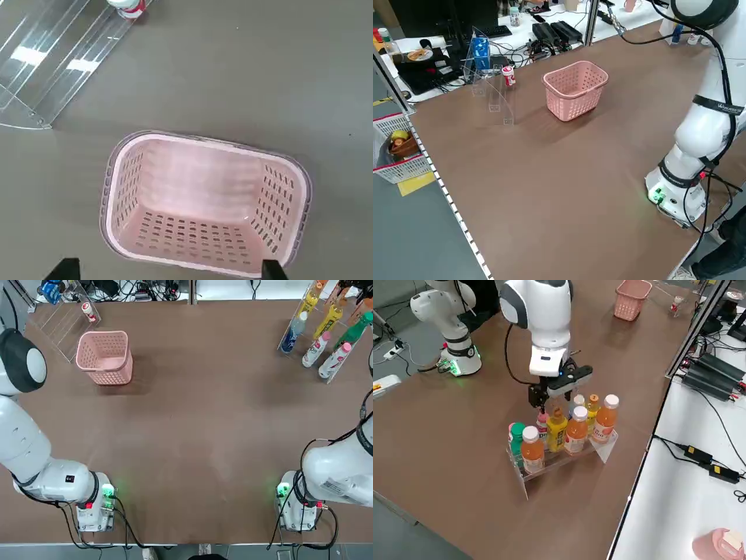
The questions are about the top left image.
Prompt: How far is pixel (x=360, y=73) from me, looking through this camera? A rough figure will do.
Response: That's 602 mm.

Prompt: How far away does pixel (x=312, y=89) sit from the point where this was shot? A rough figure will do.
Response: Looks like 605 mm.

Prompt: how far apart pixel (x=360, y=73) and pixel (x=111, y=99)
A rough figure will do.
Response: Straight line: 481 mm.

